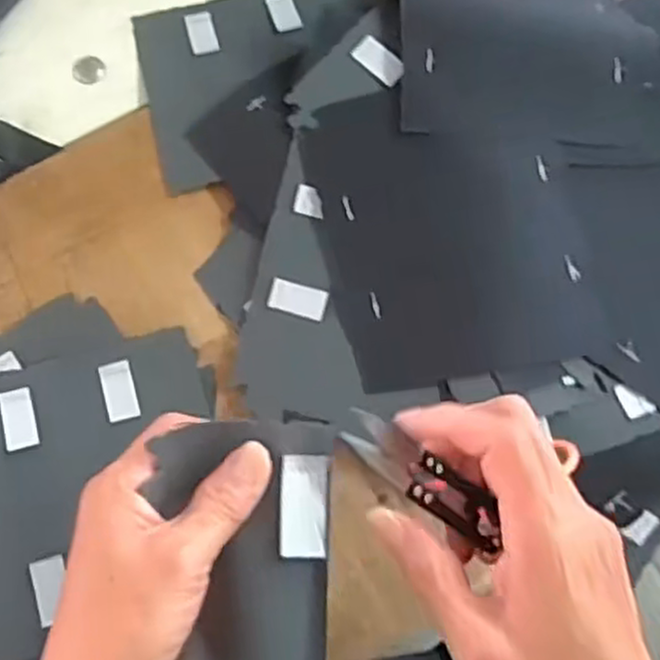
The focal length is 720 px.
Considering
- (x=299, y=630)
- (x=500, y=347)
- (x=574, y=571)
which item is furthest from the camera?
(x=500, y=347)

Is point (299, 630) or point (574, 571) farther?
point (299, 630)

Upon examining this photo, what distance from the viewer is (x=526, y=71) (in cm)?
51.6

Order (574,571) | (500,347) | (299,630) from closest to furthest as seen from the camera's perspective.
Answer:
(574,571) → (299,630) → (500,347)

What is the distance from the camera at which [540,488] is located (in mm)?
277

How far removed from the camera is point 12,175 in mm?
504

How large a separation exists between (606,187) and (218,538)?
1.212 feet

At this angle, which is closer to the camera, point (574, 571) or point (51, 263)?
point (574, 571)

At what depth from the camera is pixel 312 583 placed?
1.004 ft

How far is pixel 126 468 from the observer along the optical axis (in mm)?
286

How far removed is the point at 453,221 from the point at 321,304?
0.103 meters

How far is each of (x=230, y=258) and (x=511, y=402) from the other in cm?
25.7

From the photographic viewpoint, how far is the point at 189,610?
265mm

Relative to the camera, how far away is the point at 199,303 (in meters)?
0.500

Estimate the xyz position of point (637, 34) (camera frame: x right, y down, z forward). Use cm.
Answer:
(21.5, -21.2, 53.2)

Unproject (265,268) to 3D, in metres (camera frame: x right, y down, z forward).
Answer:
(-0.046, -0.043, 0.497)

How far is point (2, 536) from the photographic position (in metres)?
0.456

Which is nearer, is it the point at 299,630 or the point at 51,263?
the point at 299,630

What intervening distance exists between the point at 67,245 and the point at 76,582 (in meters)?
0.289

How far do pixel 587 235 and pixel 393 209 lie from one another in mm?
126

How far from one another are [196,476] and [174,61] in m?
0.372

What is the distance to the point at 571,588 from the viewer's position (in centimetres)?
27.2

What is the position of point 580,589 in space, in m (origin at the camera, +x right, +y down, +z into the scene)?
(0.079, 0.082, 0.274)
